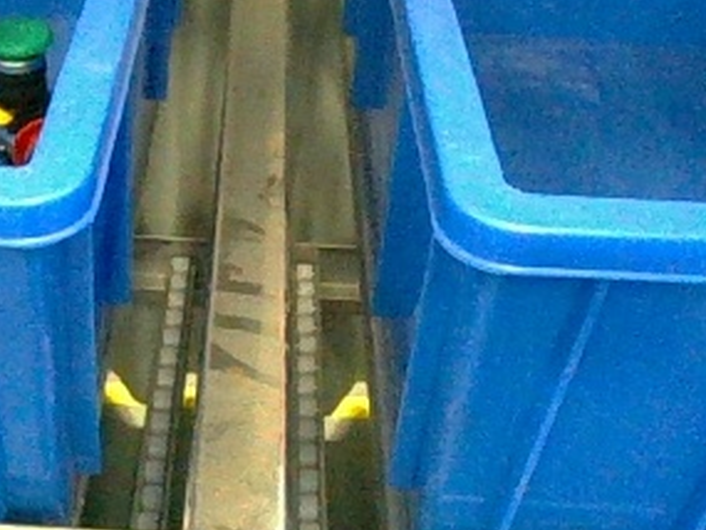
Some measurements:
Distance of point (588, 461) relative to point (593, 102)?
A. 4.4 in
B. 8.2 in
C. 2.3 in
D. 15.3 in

D

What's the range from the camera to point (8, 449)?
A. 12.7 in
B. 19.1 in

A

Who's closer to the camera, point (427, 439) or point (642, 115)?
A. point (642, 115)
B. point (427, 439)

B

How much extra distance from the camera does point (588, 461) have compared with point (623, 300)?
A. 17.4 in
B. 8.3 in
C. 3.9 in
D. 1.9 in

D

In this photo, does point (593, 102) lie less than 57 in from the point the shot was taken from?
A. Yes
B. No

A

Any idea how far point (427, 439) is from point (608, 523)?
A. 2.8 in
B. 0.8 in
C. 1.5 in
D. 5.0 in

A

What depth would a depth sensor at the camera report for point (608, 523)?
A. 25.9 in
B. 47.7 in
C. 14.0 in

C

